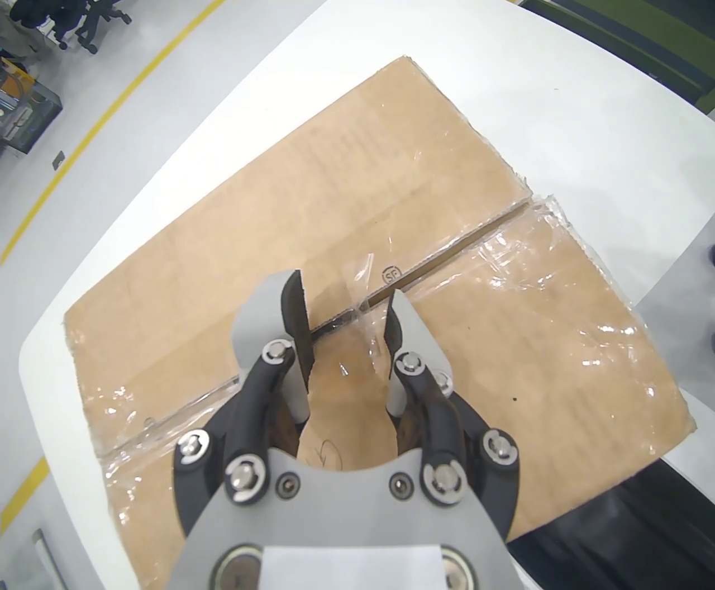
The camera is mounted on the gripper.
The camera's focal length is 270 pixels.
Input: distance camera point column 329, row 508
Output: 5.5 cm.
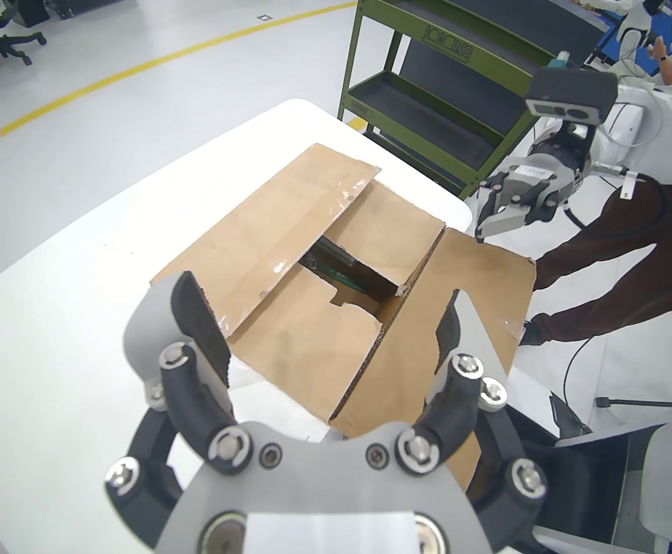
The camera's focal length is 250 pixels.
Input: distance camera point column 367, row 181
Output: 34.7 cm.
